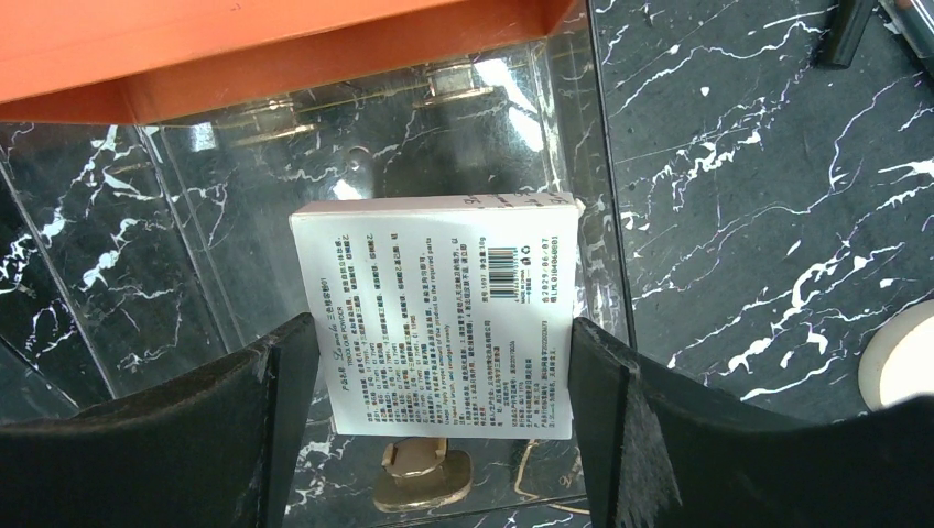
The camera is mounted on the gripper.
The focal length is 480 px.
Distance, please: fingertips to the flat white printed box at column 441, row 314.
1.3 centimetres
